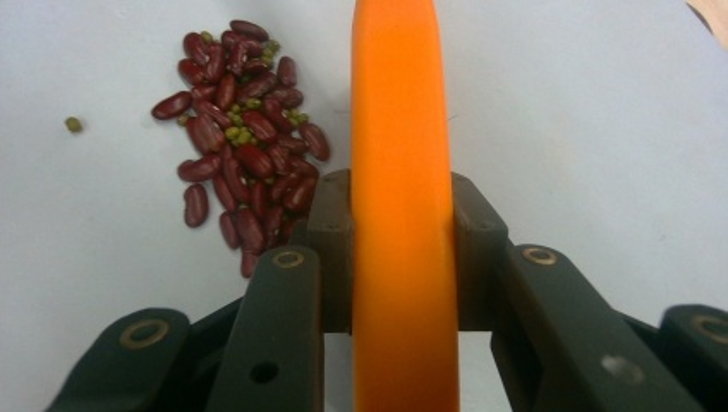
sensor-to-spot at (371,246) distance: 0.079 meters.
viewer distance to the brush seen at (404,155): 0.081 meters.
real distance the spot at (433,210) to the brush seen at (404,155): 0.013 meters.
larger camera distance the spot at (303,256) or the spot at (466,62): The spot at (466,62).
the spot at (613,244) depth value: 0.169 meters.
the spot at (433,210) distance from viewpoint: 0.080 meters.
